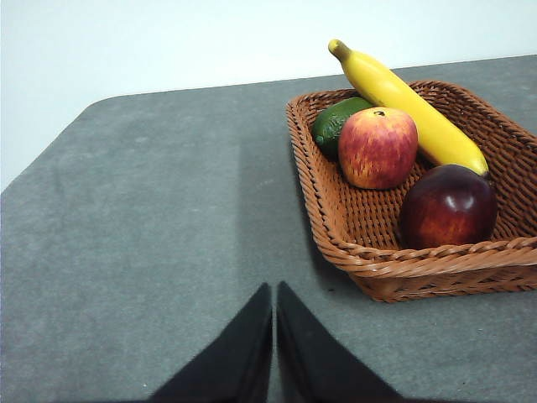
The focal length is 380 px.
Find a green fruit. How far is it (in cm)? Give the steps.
Location: (336, 123)
Edges: (319, 148), (354, 96)
Size in the image = sqrt((354 - 319)^2 + (148 - 96)^2) = 63 px
Actual size ≈ 6.9 cm
Distance = focal length * actual size / size in the image = 380 * 6.9 / 63 = 41.6 cm
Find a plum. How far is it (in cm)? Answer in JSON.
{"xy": [447, 207], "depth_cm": 24.5}
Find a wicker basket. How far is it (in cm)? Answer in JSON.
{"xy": [352, 227], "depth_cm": 31.4}
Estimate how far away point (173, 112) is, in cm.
60.3
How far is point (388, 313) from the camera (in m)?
0.253
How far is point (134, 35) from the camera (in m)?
0.630
